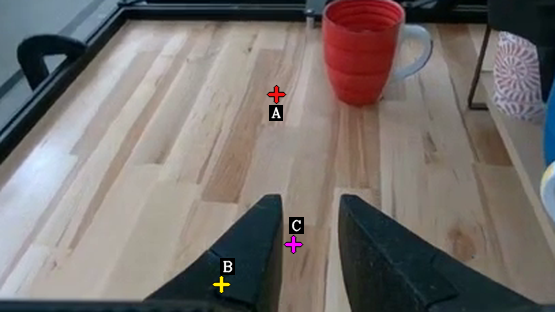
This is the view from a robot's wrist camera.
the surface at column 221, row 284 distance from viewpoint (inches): 2.5
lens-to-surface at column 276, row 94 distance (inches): 21.5
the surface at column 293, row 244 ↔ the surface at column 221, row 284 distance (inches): 12.8
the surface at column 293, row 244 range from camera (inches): 15.1
